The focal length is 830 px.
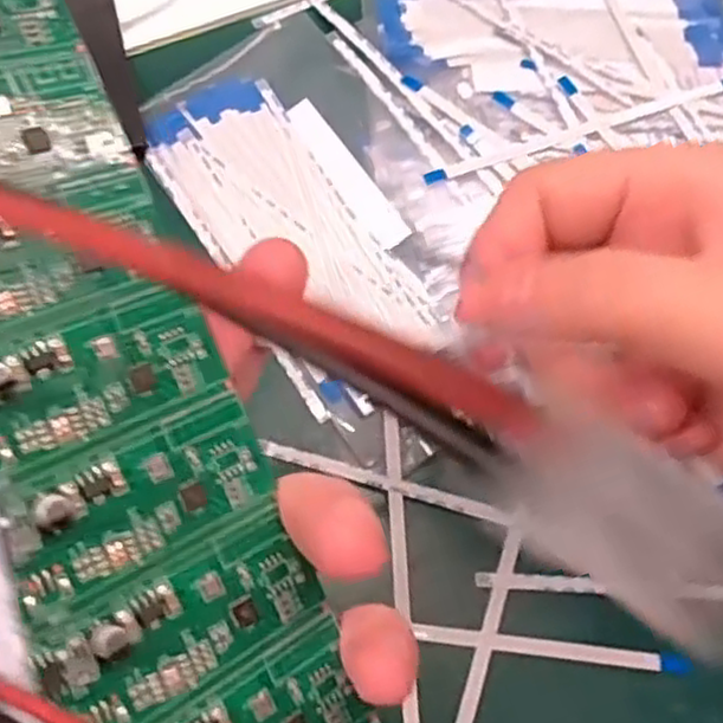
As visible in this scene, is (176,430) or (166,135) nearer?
(176,430)

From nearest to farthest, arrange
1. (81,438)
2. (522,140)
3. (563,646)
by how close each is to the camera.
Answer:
1. (81,438)
2. (563,646)
3. (522,140)

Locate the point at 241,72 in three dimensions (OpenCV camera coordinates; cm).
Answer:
(-4.4, -10.5, 29.7)

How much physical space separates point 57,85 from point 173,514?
77 millimetres

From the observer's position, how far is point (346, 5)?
30.9 cm

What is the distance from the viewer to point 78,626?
4.99 inches

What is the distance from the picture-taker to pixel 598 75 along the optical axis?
29.3cm

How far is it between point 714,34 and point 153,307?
258 mm

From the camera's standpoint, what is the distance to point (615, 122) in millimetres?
285

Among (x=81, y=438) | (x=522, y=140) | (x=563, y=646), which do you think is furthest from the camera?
(x=522, y=140)

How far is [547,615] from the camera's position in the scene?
24.2 centimetres

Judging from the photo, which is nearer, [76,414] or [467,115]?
[76,414]

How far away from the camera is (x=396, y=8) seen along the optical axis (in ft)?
1.00

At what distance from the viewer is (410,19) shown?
30.3 cm

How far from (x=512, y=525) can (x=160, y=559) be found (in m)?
0.14

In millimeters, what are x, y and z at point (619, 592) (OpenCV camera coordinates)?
(74, 66, 242)

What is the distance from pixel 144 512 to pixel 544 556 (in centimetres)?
14.4

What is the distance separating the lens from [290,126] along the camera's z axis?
291 mm

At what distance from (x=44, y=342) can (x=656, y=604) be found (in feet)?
0.62

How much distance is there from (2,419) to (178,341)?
0.03 metres

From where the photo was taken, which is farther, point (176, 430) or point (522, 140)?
point (522, 140)

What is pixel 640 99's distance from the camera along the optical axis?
0.953ft

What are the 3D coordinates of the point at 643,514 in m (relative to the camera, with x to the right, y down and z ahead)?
(0.082, 0.045, 0.246)
